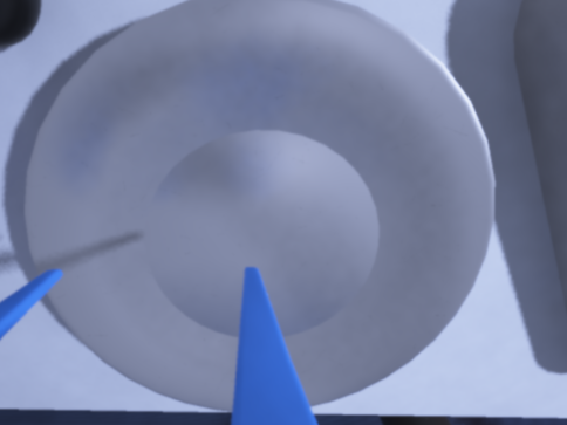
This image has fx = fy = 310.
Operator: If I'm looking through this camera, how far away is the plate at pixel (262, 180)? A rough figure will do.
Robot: It's about 6in away.
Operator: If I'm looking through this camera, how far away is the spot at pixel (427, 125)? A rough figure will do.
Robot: It's about 6in away.
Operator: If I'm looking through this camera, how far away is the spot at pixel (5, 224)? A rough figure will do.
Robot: It's about 6in away.
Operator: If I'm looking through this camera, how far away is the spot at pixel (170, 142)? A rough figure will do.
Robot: It's about 6in away.
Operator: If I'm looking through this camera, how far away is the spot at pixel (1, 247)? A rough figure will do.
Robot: It's about 6in away.
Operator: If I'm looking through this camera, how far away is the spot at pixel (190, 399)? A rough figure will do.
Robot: It's about 8in away.
